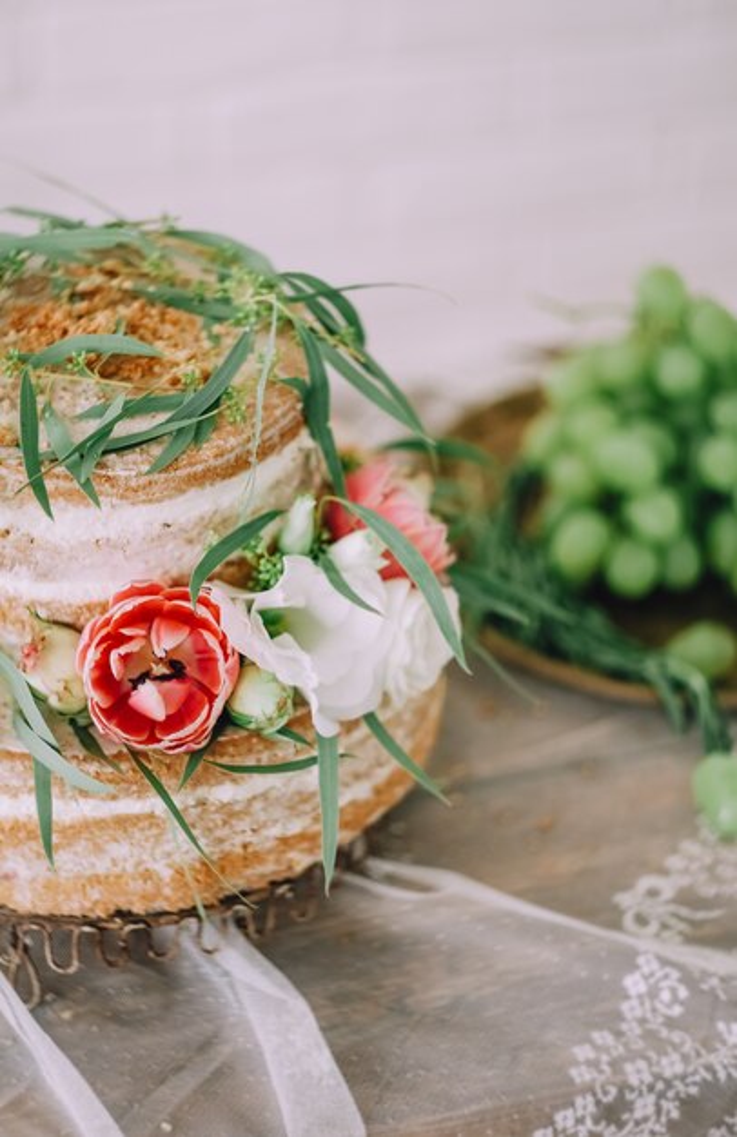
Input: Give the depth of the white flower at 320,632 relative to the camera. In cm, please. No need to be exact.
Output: It's 50 centimetres away.
